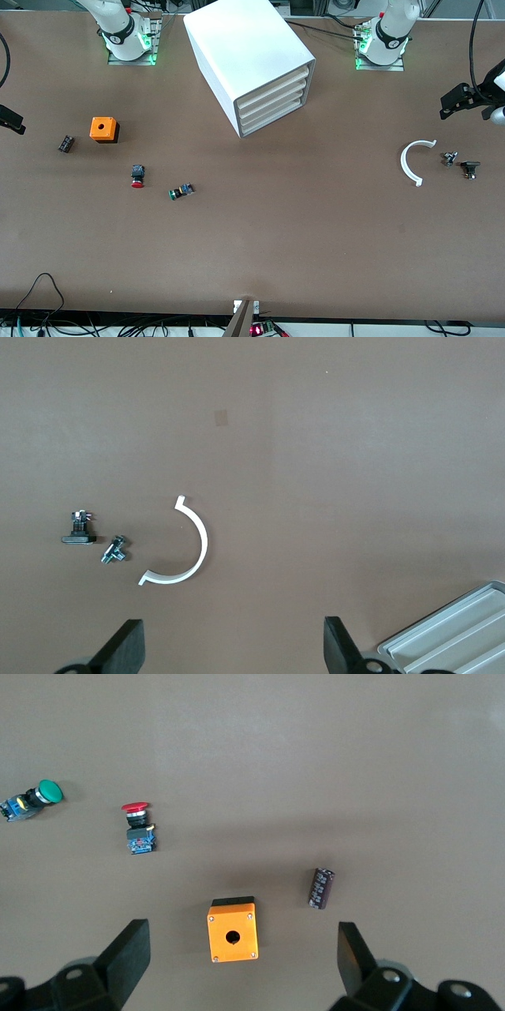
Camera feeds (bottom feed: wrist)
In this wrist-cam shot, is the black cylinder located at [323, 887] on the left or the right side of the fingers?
I'd say right.
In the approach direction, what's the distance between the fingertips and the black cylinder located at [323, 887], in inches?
13.7 in from the fingertips.
